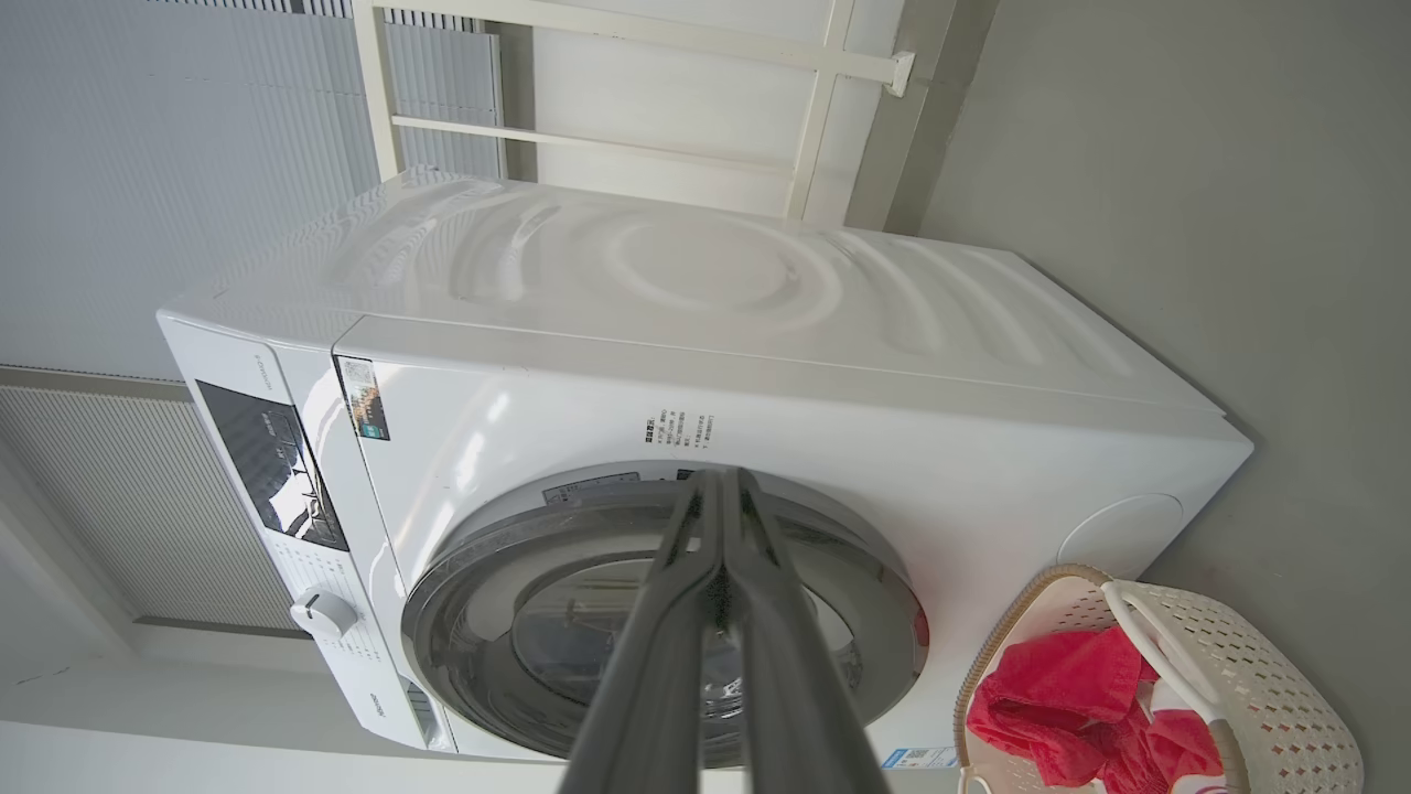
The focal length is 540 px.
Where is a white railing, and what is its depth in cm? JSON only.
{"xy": [825, 56], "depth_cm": 97.8}
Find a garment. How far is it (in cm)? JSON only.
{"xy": [1055, 709], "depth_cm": 42.1}
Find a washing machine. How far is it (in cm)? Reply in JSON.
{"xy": [507, 349], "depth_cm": 38.6}
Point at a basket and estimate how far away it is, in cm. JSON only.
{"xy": [1281, 735], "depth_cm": 29.8}
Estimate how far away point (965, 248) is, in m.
0.700
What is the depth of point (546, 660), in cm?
55.8
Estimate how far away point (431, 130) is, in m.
1.104
